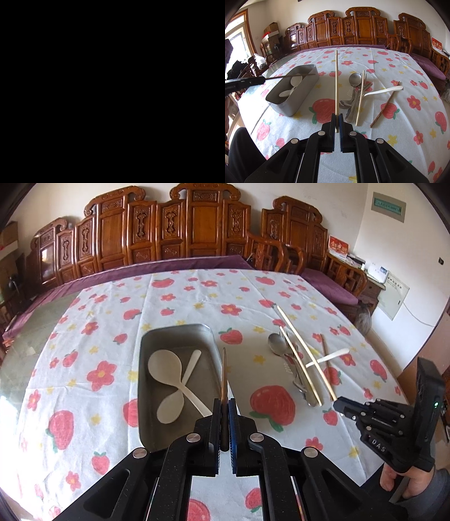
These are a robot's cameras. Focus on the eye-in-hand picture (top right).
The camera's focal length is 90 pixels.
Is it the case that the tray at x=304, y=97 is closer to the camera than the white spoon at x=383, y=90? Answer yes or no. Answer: no
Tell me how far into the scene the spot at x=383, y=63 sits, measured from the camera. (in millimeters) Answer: about 359 mm
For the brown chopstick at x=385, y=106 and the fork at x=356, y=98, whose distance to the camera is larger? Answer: the fork
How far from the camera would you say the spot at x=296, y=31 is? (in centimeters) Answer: about 127.1 cm
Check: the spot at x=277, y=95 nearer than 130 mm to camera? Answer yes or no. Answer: no
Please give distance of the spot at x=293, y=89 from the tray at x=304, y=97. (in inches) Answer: about 2.4 in
